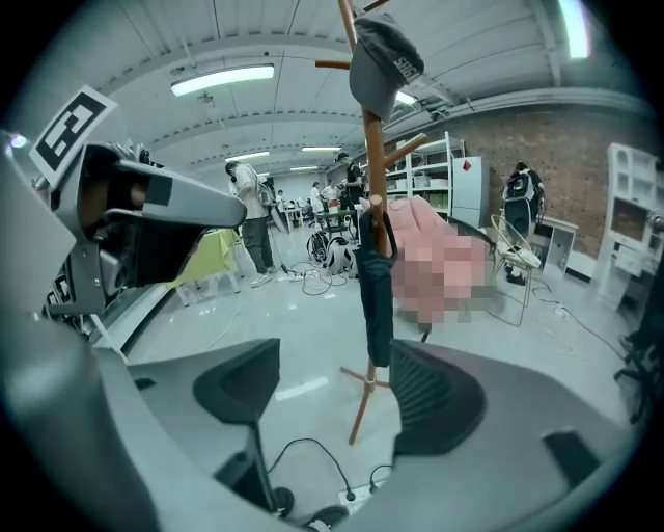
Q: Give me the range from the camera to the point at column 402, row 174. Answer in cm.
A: 308.8 centimeters
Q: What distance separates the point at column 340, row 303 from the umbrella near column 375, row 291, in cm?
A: 108.7 centimeters
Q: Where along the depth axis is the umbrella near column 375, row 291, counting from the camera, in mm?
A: 267 millimeters
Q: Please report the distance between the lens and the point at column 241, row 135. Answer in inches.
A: 106.7 inches
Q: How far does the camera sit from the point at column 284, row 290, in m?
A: 1.620 meters
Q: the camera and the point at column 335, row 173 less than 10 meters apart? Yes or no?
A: Yes
